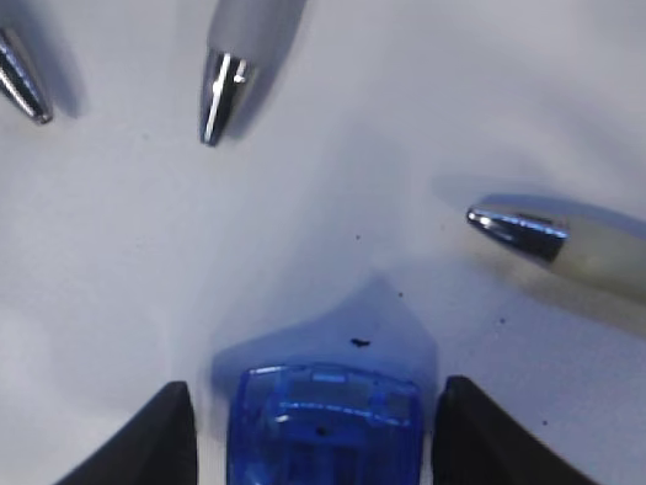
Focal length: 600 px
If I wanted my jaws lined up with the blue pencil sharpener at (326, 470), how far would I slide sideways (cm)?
right: 0.3 cm

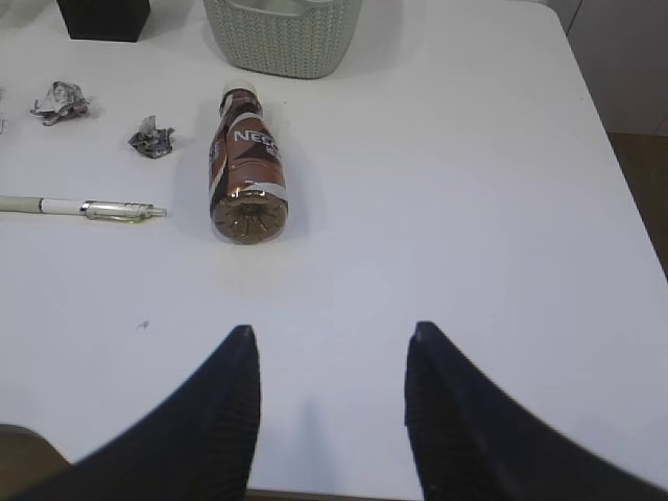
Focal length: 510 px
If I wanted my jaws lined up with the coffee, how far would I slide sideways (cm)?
left: 5.8 cm

